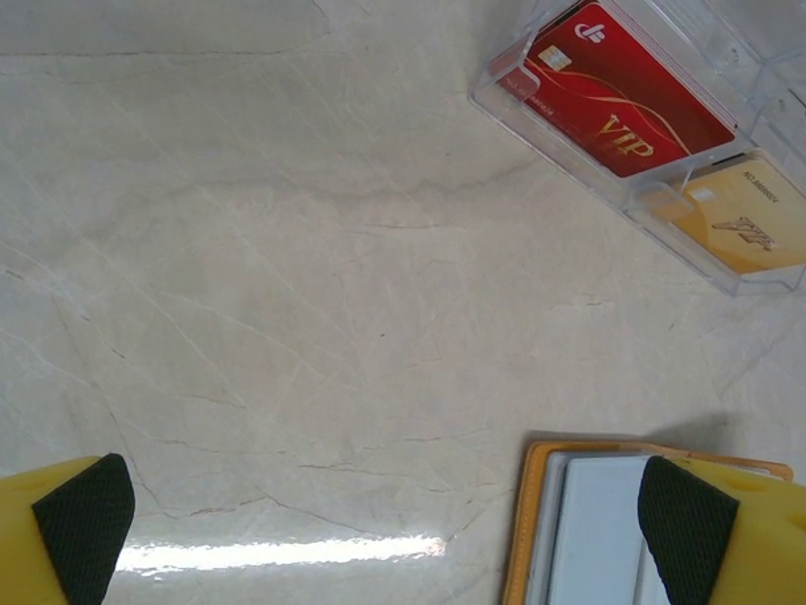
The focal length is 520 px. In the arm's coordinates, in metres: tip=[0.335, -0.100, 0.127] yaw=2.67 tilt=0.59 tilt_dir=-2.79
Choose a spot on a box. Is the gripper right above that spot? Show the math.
Box: pixel (739, 28)
Where the gripper would land: (260, 376)
Gap right in the image ≈ 0.256 m
Gap up in the image ≈ 0.169 m
Image right, in the arm's axes = (cos(yaw), sin(yaw)) = (cos(2.67), sin(2.67)) = (-0.891, 0.454)
Image up, in the arm's axes = (-sin(yaw), cos(yaw)) = (-0.454, -0.891)
Move = gap right × image right + gap up × image up = 0.256 × (-0.891, 0.454) + 0.169 × (-0.454, -0.891) = (-0.305, -0.034) m
Target = tip + move = (0.335, -0.100) + (-0.305, -0.034) = (0.030, -0.134) m
Length of the move = √((-0.305)² + (-0.034)²) = 0.307 m
Lined up (within 0.02 m)? 0.307 ≥ 0.02, so no
